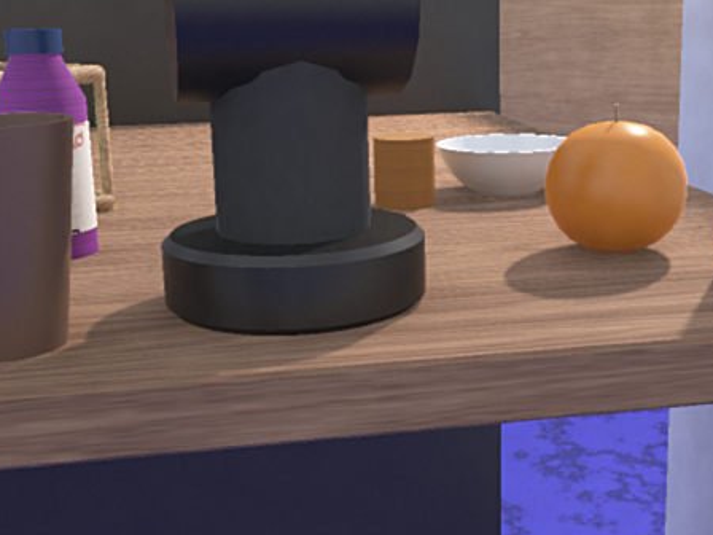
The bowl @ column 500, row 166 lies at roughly 72.2 cm from the camera.
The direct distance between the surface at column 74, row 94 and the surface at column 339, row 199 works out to 20.5 cm.
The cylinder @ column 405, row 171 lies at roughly 70.3 cm from the camera.
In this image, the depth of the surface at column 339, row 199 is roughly 46.2 cm.
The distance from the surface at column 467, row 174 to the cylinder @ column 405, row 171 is 6.0 cm.
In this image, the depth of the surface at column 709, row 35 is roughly 130.1 cm.
